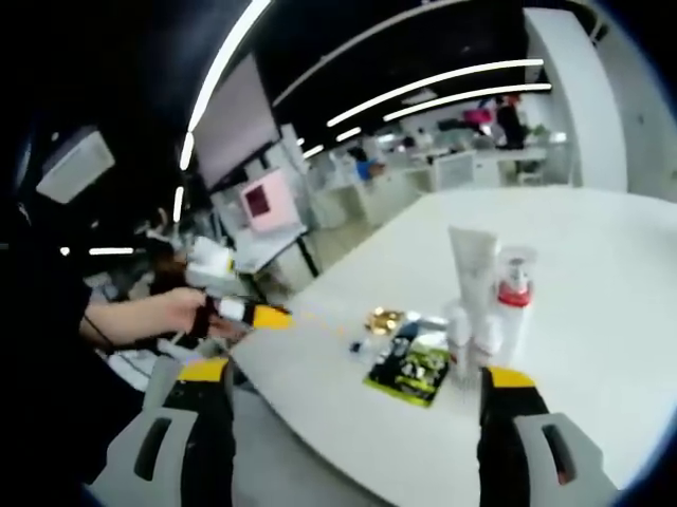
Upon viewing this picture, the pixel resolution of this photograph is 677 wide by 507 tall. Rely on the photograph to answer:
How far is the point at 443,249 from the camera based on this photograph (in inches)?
22.52

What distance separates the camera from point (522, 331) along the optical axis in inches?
7.20

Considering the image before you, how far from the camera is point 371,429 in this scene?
0.23 meters

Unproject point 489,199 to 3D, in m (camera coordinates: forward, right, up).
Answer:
(0.798, 0.585, 0.283)

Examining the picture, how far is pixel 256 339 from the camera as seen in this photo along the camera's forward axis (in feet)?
1.66

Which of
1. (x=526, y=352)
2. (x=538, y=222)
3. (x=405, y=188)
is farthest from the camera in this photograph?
(x=405, y=188)

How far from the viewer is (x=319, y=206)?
12.601 feet

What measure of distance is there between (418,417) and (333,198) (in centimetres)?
370.7

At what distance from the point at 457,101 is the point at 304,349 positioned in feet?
17.30

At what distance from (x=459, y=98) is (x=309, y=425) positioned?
540.7 cm

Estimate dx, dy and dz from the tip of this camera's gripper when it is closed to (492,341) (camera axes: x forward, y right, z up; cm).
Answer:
(5.3, 12.7, -2.0)

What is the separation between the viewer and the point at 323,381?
331 mm

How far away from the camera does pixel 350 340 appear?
0.40 metres

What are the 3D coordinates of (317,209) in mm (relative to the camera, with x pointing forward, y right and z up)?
(3879, -600, 992)

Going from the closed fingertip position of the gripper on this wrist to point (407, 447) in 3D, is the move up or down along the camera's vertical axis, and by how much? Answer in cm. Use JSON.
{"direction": "down", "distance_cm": 15.6}

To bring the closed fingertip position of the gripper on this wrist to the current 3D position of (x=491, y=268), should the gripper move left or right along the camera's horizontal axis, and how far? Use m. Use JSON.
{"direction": "right", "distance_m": 0.130}

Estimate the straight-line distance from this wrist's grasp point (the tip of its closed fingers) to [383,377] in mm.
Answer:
208

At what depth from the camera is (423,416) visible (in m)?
0.22

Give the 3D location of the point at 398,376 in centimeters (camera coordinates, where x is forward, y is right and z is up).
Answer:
(29.1, 6.7, -16.0)

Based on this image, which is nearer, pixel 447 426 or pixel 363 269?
pixel 447 426

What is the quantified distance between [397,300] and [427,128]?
506.8 cm

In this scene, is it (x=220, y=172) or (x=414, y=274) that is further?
(x=220, y=172)

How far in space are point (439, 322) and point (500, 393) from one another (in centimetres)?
31.1

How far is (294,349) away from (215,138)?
838 millimetres

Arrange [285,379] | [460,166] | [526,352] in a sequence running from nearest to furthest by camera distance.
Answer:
1. [526,352]
2. [285,379]
3. [460,166]

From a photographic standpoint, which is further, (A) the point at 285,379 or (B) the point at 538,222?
(B) the point at 538,222

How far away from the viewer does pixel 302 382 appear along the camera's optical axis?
341 millimetres
